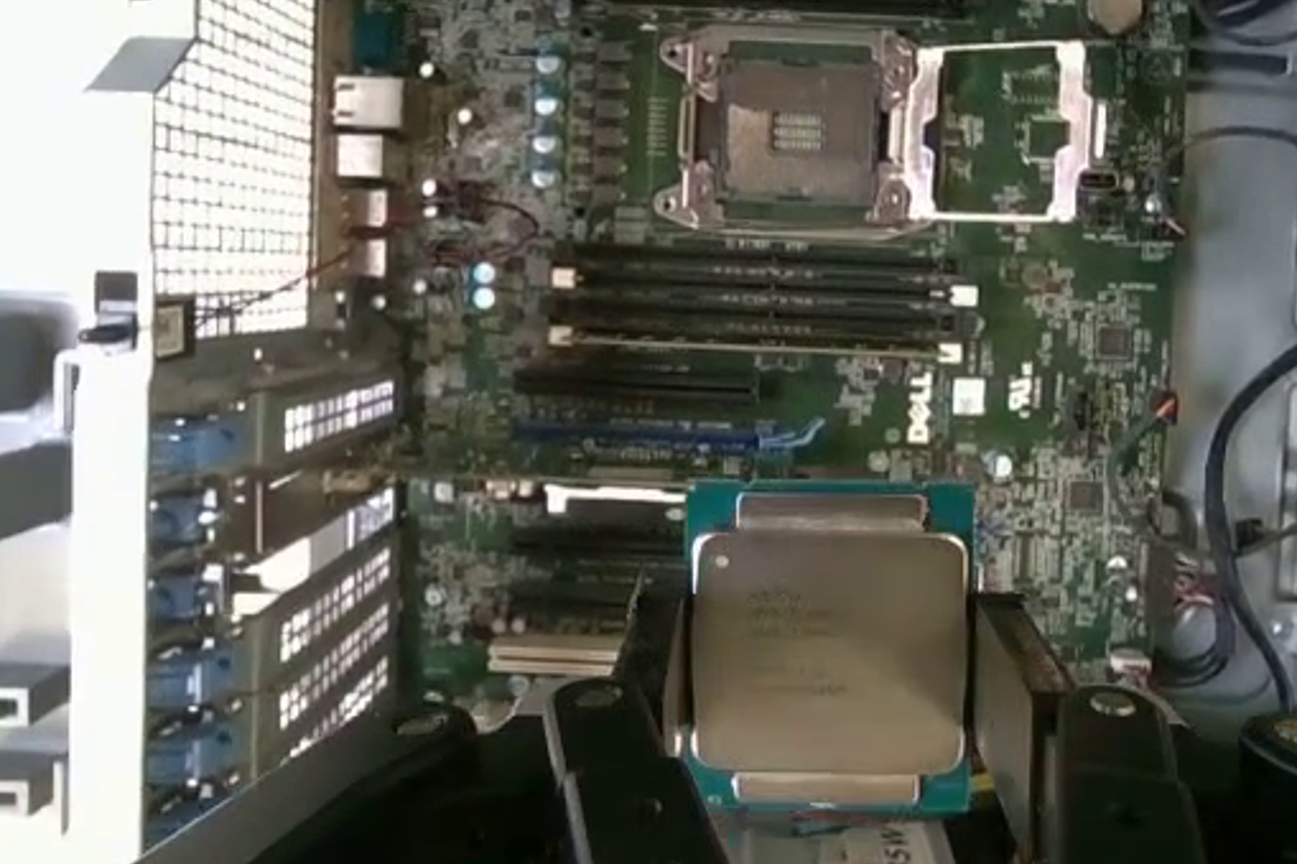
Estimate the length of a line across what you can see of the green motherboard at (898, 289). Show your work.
Real span ≈ 28.8 cm
Endpoints: (401, 289), (1170, 289)
Span in the image = 1170 − 401 = 769 px
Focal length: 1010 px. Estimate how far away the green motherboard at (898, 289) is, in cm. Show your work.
Depth = focal length × real span ÷ span in the image = 1010 × 28.8 ÷ 769 = 37.8 cm
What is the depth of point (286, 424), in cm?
28.5
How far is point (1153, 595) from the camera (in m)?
0.379
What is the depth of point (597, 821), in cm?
8.6
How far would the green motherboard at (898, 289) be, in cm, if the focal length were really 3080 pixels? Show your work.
Depth = focal length × real span ÷ span in the image = 3080 × 28.8 ÷ 769 = 115.3 cm
